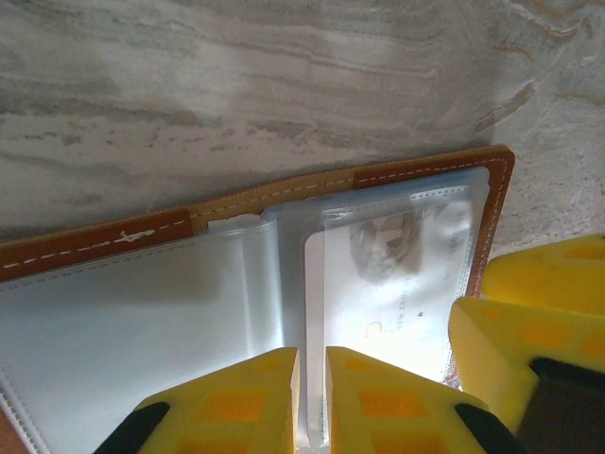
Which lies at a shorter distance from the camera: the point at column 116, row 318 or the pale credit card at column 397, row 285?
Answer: the point at column 116, row 318
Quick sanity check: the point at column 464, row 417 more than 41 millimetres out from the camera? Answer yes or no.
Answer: yes
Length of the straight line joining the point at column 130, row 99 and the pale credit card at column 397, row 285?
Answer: 8.4 centimetres
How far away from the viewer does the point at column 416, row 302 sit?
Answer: 11.8 centimetres
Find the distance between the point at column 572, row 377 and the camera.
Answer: 7.1 centimetres
